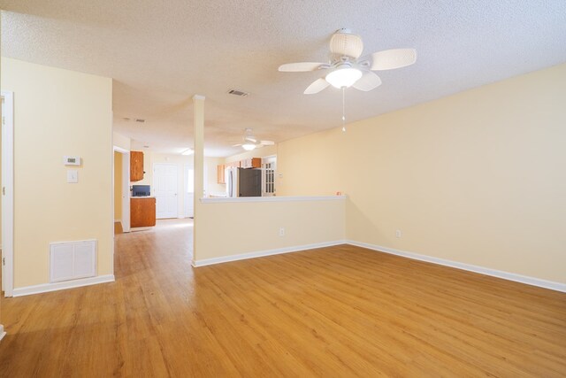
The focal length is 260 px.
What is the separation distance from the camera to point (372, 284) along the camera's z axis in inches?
118

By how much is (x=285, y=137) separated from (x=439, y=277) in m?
4.68

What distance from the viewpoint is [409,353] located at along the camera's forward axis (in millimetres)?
1730

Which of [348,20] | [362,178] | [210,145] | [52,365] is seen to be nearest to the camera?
[52,365]

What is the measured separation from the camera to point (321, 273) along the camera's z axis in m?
3.37

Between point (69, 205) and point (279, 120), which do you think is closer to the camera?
point (69, 205)

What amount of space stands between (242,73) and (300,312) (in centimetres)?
261

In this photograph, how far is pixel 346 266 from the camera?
3680 millimetres

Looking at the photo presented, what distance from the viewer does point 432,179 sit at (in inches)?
152

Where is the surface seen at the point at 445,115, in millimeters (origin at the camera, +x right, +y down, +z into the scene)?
(2333, -1055, 3711)

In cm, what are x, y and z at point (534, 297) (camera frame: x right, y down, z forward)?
(256, 110, 263)

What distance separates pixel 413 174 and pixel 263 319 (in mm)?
3241

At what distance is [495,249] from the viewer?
325 cm

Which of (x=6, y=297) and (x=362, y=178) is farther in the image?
(x=362, y=178)

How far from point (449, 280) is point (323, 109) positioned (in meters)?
3.03

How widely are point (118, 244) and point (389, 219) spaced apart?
5183 millimetres

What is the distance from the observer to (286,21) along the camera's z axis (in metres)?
2.06

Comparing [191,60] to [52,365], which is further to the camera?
[191,60]

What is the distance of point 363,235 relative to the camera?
489cm

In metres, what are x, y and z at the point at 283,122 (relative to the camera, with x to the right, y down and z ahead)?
(0.01, -1.34, 5.21)

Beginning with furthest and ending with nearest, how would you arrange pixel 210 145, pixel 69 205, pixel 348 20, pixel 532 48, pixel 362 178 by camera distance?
pixel 210 145, pixel 362 178, pixel 69 205, pixel 532 48, pixel 348 20

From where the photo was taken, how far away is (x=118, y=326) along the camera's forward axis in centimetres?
207

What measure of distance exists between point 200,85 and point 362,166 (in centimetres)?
318
